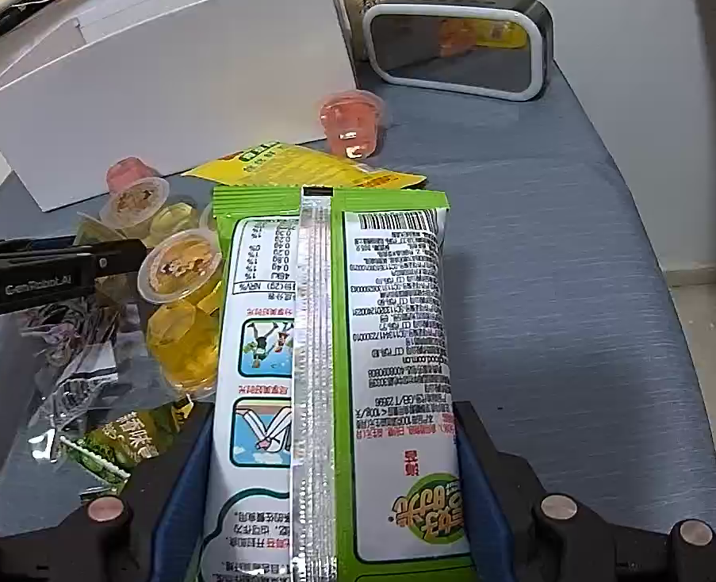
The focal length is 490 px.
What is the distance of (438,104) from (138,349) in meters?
0.259

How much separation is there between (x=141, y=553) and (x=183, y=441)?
0.033 metres

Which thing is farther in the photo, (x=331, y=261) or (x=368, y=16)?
(x=368, y=16)

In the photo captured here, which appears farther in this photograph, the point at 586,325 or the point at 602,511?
the point at 586,325

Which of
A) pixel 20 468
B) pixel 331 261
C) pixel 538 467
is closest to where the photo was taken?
pixel 331 261

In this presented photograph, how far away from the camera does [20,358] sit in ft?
0.813

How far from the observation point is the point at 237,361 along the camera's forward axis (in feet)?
0.374

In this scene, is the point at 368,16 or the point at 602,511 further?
the point at 368,16

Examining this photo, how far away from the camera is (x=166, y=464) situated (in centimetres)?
8.9

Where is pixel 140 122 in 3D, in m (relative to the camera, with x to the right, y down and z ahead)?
(-0.152, -0.119, 0.305)

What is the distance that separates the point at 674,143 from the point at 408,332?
0.746 metres

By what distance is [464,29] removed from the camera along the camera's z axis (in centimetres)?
30.6

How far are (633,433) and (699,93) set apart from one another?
0.662 metres

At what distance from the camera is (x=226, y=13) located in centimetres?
25.2

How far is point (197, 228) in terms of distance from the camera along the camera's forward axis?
24.6 cm

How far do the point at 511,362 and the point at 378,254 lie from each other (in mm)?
93

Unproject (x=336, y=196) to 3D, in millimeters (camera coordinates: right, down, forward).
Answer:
(-7, -30, 152)

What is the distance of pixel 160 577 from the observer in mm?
65

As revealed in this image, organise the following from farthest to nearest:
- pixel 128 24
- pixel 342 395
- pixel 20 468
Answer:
pixel 128 24, pixel 20 468, pixel 342 395

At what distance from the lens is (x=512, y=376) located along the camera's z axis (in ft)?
0.628

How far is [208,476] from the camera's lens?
98 millimetres

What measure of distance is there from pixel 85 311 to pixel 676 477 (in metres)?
0.305

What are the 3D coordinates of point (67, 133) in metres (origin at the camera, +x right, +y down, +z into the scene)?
(-0.213, -0.117, 0.301)
